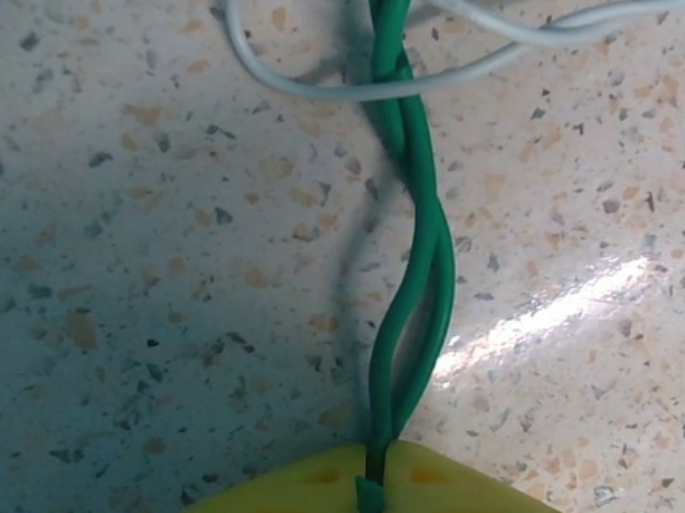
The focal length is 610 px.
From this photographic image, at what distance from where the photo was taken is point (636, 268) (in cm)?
9.4

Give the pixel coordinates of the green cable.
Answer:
(426,244)

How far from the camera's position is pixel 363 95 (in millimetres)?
80

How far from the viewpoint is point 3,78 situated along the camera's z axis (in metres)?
0.075

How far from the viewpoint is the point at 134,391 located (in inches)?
3.37

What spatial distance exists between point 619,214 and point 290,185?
0.051 metres

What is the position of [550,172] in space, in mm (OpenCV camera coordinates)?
(31, -12, 88)

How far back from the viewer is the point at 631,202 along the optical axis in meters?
0.091

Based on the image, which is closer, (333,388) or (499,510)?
(499,510)

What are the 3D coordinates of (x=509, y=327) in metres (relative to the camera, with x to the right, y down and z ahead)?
(0.026, 0.011, 0.092)

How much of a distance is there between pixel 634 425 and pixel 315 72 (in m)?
0.078

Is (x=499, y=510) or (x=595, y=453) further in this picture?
(x=595, y=453)

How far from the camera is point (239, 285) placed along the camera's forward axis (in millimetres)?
85

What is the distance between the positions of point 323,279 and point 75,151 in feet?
0.120

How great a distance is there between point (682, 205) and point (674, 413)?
0.036 meters

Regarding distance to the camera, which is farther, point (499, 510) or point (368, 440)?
point (368, 440)

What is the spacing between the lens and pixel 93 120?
0.077 m

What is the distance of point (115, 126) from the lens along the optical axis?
0.078 meters
